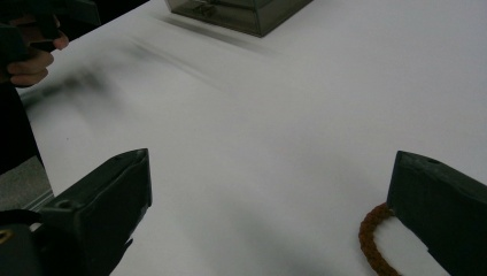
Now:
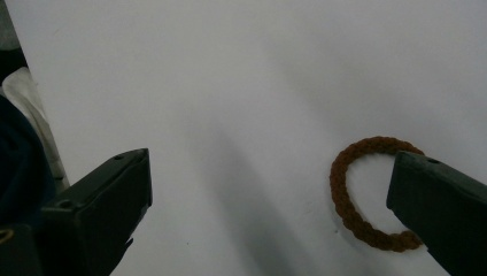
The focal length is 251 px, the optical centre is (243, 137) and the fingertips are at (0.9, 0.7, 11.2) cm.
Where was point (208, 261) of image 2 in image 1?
out of view
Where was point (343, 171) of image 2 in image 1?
[371, 230]
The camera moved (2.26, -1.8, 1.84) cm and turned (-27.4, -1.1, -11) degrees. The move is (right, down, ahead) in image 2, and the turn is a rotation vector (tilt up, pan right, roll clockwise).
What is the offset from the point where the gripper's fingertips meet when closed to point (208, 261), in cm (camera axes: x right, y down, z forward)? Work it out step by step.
Same point in image 1: out of view, so can't triangulate
Depth by eye: about 13.0 cm
Right of the camera = (x - centre x) * depth / focal length = (208 - 243) * 13.0 / 251 = -1.8 cm
Down from the camera = (y - centre y) * depth / focal length = (261 - 137) * 13.0 / 251 = 6.4 cm
Offset = (right, down, depth) - fingertips = (-1.8, 6.4, 13.0) - (0.9, 0.7, 11.2) = (-2.7, 5.7, 1.8) cm
Between the fingers? no
